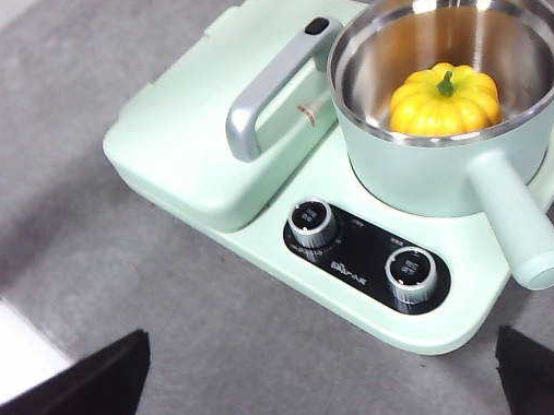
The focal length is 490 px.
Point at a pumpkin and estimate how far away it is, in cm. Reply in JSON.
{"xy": [444, 99], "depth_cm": 35.0}
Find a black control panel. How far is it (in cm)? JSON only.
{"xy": [366, 259], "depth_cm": 35.4}
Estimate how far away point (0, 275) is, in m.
0.49
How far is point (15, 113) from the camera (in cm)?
63.7
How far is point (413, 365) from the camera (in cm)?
36.2
